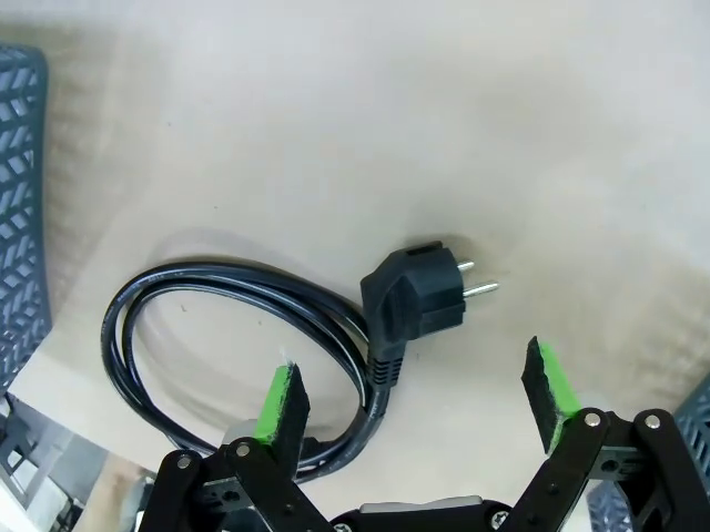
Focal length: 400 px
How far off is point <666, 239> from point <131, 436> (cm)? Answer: Around 38.8cm
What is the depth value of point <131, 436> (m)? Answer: Around 0.274m
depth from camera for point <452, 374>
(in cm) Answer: Around 20.7cm
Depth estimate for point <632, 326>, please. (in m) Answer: Around 0.184m
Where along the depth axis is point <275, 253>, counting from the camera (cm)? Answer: Around 18.2cm
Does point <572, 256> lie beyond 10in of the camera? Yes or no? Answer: No
